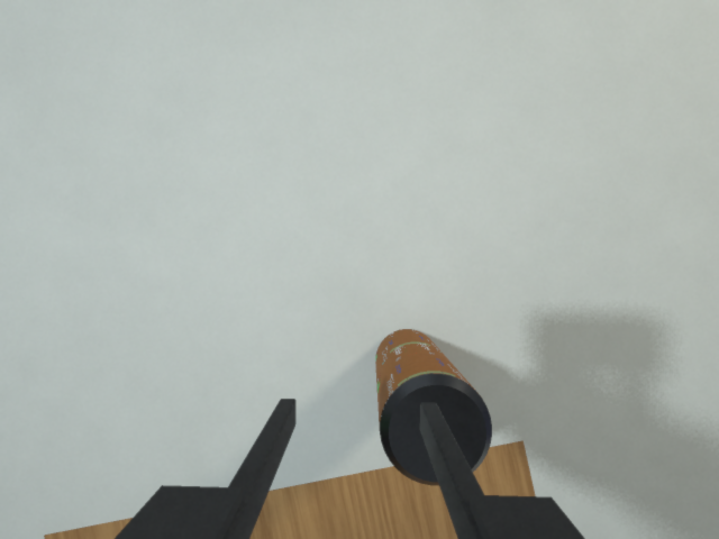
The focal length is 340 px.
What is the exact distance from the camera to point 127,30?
30.1 cm

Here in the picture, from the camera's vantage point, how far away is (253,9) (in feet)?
0.98

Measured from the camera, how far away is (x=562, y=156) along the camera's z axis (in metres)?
0.29

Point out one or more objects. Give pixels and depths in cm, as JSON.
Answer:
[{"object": "can", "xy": [415, 385], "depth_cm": 15.9}]

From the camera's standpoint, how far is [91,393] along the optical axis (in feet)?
0.98

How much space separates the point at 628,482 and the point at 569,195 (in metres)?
0.24

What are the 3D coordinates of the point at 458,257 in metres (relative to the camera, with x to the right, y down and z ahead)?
(0.085, -0.010, 0.291)

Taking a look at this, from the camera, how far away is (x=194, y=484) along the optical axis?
29.7 centimetres

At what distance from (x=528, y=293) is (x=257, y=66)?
30.4 cm

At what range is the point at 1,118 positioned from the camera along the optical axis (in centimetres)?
30.4

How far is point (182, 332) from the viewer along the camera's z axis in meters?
0.30

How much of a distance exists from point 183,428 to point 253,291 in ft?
0.44

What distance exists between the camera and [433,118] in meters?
0.29

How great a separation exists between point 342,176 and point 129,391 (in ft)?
0.86

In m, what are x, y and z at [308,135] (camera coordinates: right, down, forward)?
(-0.044, -0.116, 0.295)
